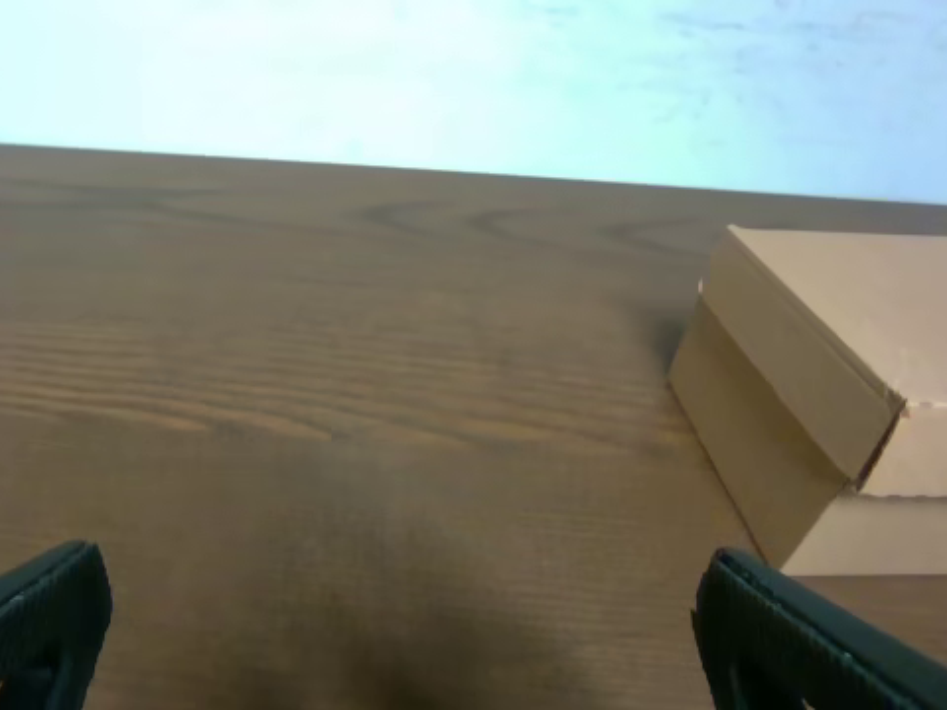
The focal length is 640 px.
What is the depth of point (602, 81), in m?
0.543
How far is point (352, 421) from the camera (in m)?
0.336
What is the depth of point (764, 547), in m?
0.282
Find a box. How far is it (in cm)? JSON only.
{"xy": [849, 371], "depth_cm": 22.8}
